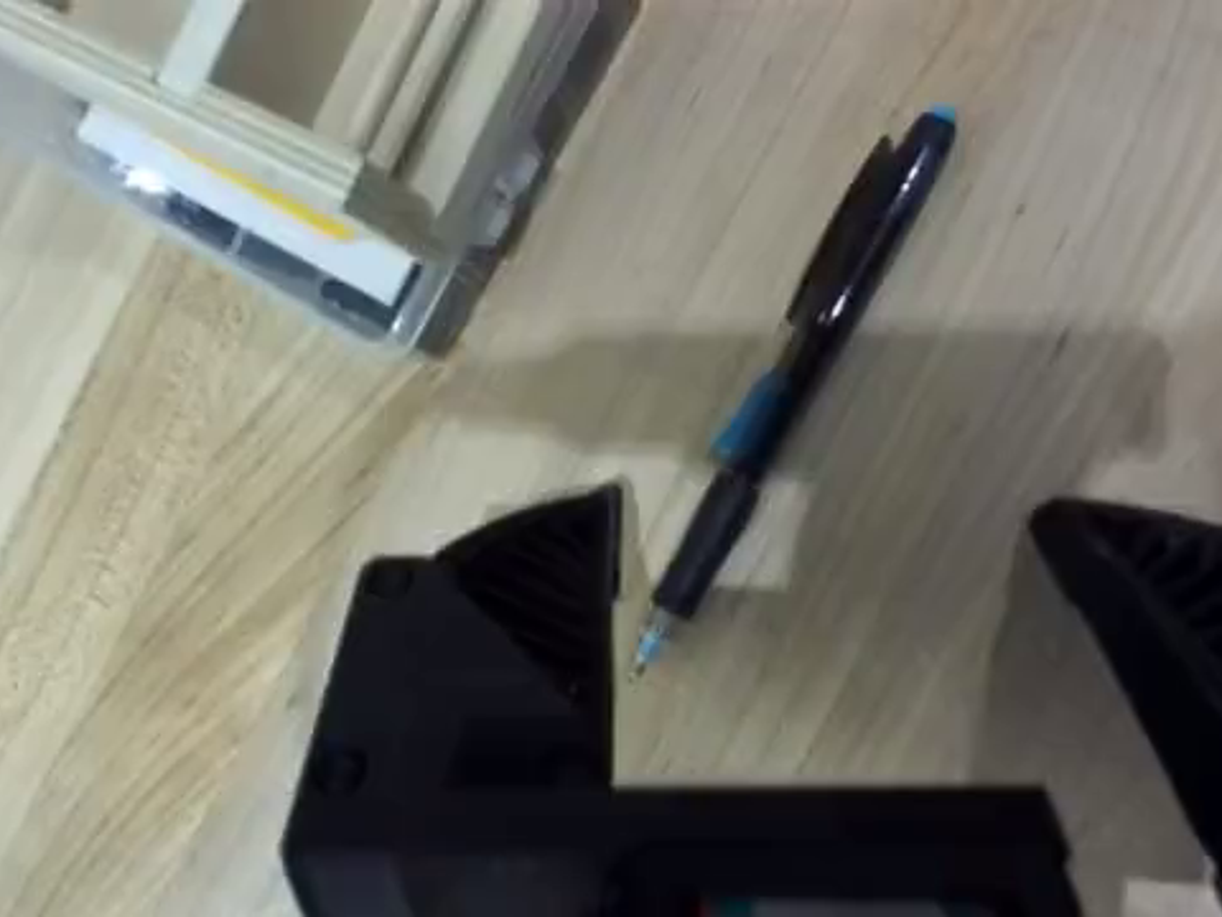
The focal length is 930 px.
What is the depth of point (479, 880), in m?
0.111
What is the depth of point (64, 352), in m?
0.254
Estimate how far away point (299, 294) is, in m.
0.205
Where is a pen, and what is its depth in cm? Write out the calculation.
Location: (879, 207)
Endpoints: (634, 655), (934, 108)
Span in the image = √((934 - 634)² + (655 - 108)²) = 624 px
True span ≈ 14.3 cm
Depth = focal length · true span / span in the image = 930 · 14.3 / 624 = 21.3 cm
